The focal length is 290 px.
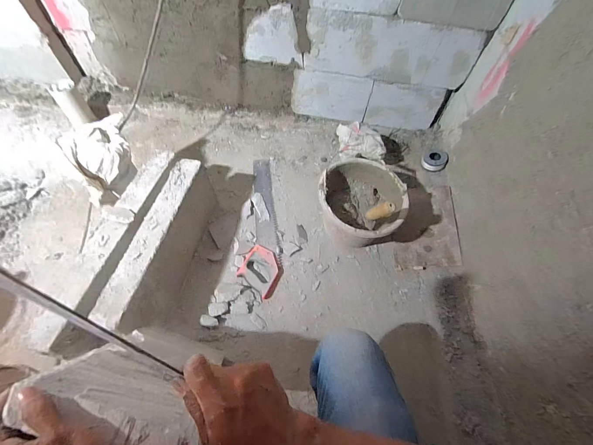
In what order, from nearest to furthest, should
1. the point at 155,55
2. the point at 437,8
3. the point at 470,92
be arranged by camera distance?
the point at 437,8 → the point at 470,92 → the point at 155,55

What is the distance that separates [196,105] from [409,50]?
2.850 feet

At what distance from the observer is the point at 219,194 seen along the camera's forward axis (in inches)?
41.69

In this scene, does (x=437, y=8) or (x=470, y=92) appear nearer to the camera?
(x=437, y=8)

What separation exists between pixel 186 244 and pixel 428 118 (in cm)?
106.6

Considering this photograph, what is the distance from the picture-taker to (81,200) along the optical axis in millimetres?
1038

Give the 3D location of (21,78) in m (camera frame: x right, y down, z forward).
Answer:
(-1.156, -0.606, 1.214)

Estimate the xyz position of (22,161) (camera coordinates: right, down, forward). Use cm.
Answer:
(-103.9, -23.3, 109.7)

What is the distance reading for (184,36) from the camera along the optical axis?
106.4 cm

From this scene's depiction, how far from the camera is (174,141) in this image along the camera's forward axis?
1222 mm

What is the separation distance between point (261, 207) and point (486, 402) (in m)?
0.828

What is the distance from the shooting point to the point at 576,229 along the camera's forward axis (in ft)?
1.771

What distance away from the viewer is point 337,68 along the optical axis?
3.541 feet

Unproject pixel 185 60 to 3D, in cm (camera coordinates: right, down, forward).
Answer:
(-43.6, -63.8, 113.8)

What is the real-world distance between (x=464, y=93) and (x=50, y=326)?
1.391m

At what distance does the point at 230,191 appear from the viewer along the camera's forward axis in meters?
1.069

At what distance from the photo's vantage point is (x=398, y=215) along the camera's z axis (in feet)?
2.860

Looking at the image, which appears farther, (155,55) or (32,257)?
(155,55)

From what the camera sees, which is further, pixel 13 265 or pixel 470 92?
pixel 470 92

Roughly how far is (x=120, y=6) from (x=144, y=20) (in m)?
0.080

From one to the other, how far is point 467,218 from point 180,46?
119.2cm

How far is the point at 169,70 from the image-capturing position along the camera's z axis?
117.3cm

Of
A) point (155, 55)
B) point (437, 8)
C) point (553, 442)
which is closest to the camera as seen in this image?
point (553, 442)
